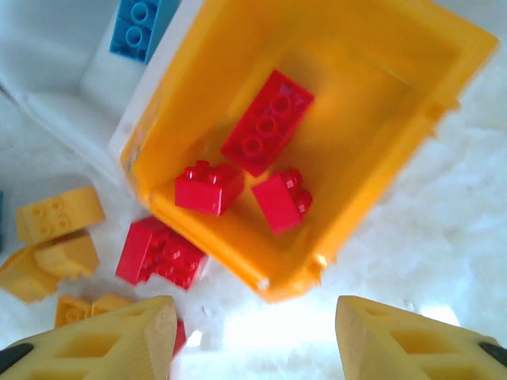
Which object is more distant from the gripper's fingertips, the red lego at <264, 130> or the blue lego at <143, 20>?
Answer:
The blue lego.
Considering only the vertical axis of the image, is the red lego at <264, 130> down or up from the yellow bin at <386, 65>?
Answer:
Down.
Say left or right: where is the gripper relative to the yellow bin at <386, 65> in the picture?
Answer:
Left.
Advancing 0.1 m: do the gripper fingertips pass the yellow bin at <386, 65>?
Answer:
No.
